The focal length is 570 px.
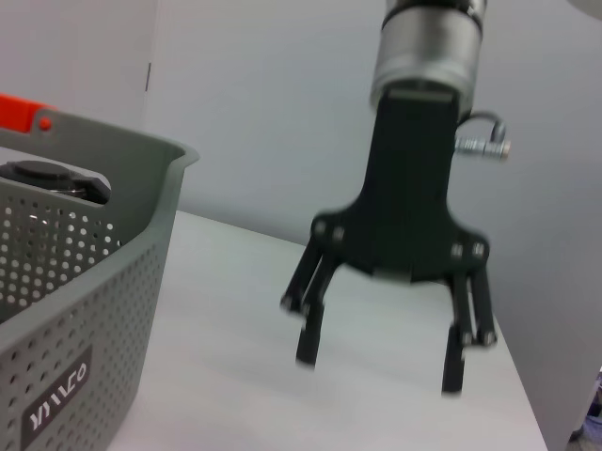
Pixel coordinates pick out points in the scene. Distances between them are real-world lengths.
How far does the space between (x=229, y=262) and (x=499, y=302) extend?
43.9 cm

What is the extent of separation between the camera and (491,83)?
0.822 metres

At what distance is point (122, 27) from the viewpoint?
0.862 metres

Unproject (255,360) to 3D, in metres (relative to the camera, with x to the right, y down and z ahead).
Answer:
(-0.037, 0.125, 0.544)

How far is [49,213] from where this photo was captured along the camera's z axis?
44.5 cm

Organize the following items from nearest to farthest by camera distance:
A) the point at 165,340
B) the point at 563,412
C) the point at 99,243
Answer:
the point at 99,243 → the point at 165,340 → the point at 563,412

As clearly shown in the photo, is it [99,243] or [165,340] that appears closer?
[99,243]

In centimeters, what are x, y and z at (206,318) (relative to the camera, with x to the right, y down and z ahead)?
(-9.2, 9.4, 59.9)

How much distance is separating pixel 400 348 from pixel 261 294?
173 millimetres

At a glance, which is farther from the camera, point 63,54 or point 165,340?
point 63,54

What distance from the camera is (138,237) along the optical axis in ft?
1.045

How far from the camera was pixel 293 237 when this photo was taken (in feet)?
3.096

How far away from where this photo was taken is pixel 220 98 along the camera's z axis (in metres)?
0.892

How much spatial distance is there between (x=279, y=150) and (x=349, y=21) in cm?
21.7

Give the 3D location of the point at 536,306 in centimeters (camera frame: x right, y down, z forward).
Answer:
(37.5, 12.1, 89.6)

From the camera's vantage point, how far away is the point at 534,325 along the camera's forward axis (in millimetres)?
905

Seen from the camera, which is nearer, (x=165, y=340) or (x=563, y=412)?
(x=165, y=340)

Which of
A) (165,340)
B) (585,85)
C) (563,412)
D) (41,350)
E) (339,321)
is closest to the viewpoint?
(41,350)

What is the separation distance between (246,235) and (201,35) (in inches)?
12.19

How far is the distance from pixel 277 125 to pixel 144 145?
0.495 meters

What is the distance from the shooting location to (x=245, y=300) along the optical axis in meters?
0.665

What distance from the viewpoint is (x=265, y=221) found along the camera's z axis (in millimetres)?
942

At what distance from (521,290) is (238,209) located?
0.464 metres
